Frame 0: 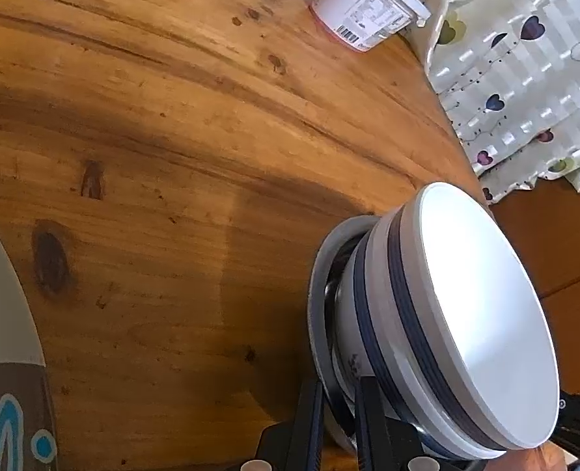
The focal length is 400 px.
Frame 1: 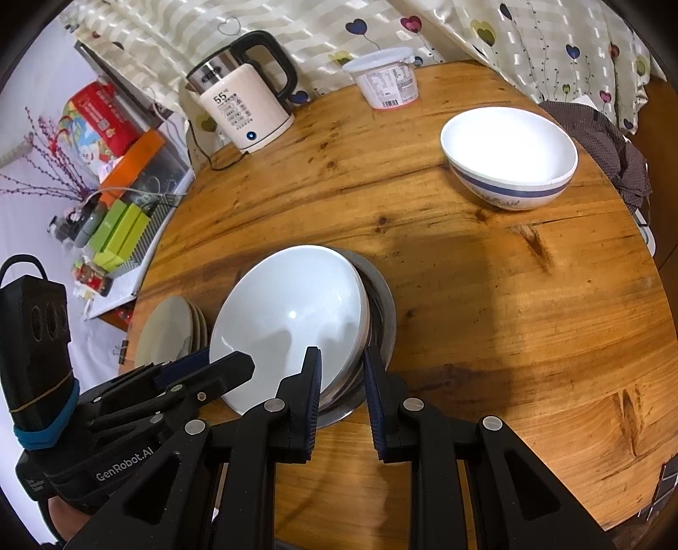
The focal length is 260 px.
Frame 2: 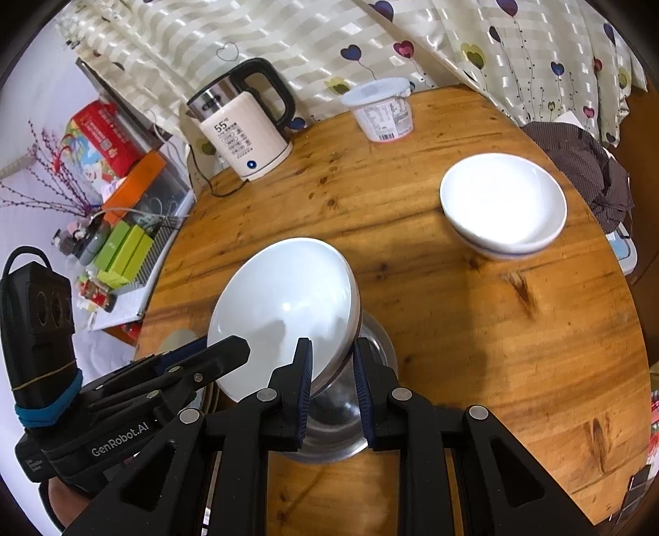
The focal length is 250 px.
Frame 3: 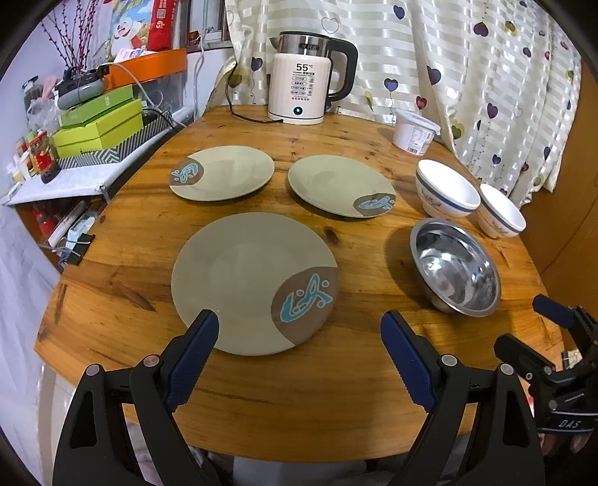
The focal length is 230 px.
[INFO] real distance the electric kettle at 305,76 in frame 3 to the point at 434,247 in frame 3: 0.44 m
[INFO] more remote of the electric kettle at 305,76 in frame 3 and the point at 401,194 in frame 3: the electric kettle at 305,76 in frame 3
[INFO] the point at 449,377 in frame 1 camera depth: 0.15 m
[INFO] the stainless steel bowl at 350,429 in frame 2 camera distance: 0.17 m
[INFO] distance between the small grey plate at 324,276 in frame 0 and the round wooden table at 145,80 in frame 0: 0.14 m
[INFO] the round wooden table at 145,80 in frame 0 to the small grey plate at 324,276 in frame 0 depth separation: 0.06 m
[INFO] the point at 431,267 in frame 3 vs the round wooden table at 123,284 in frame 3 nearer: the round wooden table at 123,284 in frame 3
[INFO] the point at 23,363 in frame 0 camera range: 0.08 m
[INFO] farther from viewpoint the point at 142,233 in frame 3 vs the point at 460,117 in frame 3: the point at 460,117 in frame 3
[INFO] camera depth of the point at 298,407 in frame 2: 0.08 m
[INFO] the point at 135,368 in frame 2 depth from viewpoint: 0.13 m
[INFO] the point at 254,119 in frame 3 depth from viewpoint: 0.50 m
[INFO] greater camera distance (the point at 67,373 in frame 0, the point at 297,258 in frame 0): the point at 297,258 in frame 0
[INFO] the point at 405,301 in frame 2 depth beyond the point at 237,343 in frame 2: 0.08 m
